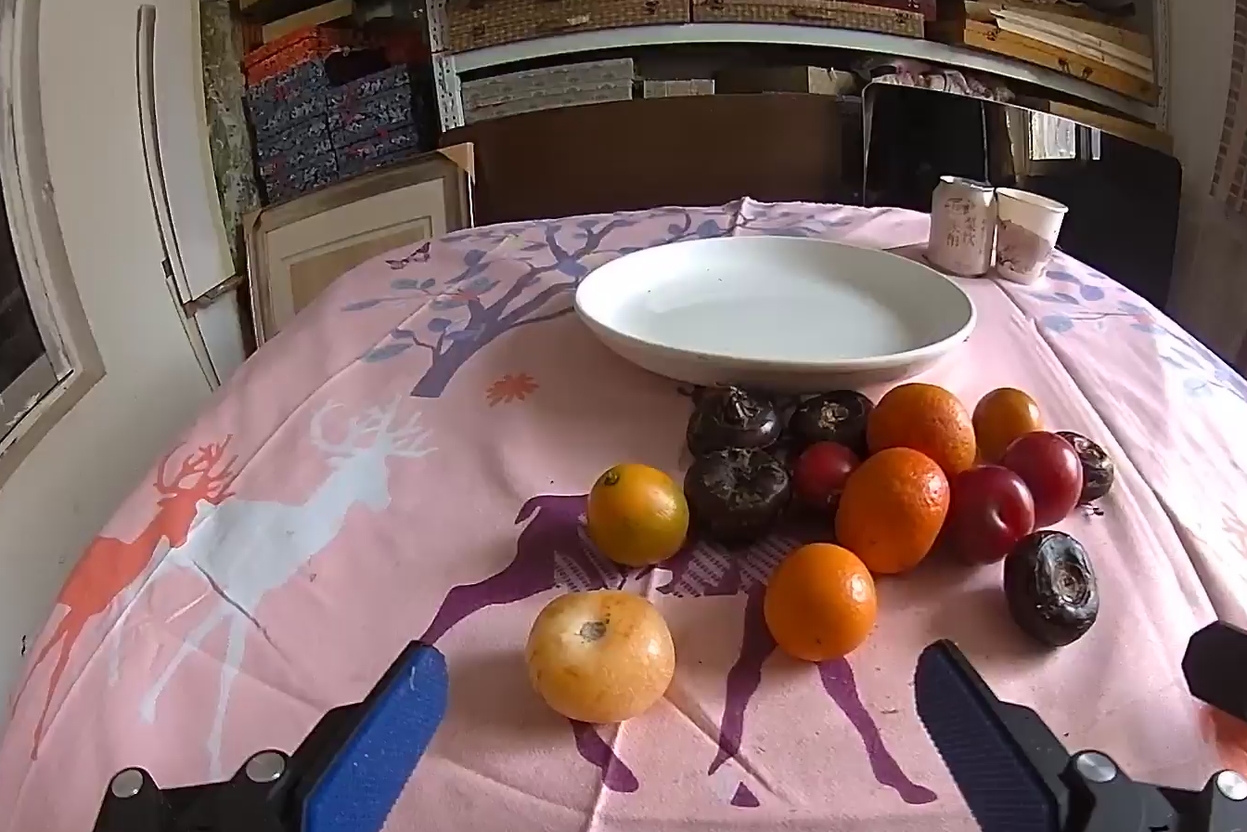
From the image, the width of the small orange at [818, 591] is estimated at 34 millimetres.
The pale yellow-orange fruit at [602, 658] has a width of 42 millimetres.
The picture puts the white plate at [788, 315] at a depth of 377 millimetres.
